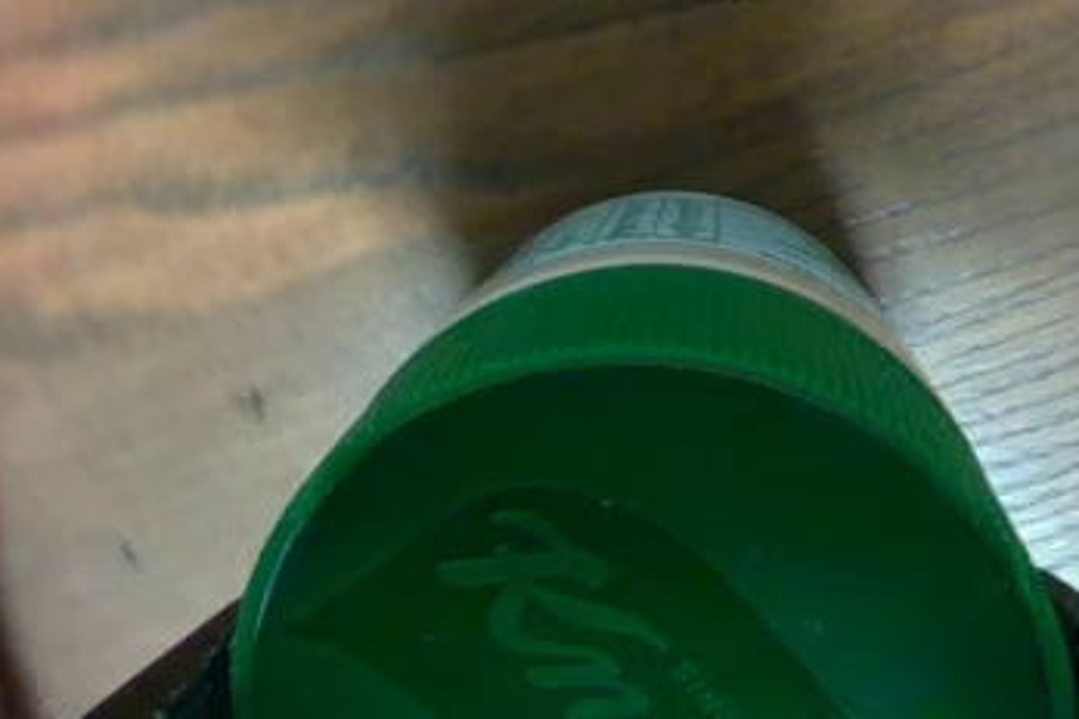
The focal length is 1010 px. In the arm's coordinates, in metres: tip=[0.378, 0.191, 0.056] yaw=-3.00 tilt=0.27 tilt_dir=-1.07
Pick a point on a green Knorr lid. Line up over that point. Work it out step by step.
Green Knorr lid: pixel (649, 636)
Spot straight below the gripper: (621, 674)
Offset right in the image ≈ 0.004 m
Offset up in the image ≈ 0.014 m
Image right, in the arm's axes = (cos(yaw), sin(yaw)) = (cos(-3.00), sin(-3.00)) = (-0.990, -0.141)
Image up, in the arm's axes = (-sin(yaw), cos(yaw)) = (0.141, -0.990)
Move = offset right × image right + offset up × image up = 0.004 × (-0.990, -0.141) + 0.014 × (0.141, -0.990) = (-0.002, -0.014) m
New position = tip + move = (0.378, 0.191) + (-0.002, -0.014) = (0.376, 0.177) m
Distance to move = √((-0.002)² + (-0.014)²) = 0.014 m
Lined up before the move (within 0.02 m)? 0.014 < 0.02, so yes
